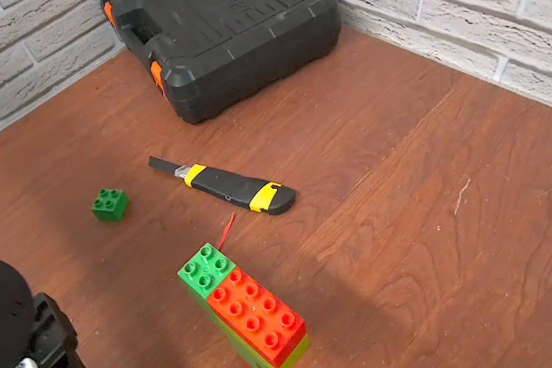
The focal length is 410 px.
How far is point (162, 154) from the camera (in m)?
0.556
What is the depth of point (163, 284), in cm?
44.5
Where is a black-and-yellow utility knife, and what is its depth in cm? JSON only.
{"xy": [255, 194], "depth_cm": 47.4}
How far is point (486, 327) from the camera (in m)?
0.372
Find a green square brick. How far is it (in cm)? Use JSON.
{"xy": [206, 270], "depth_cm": 29.1}
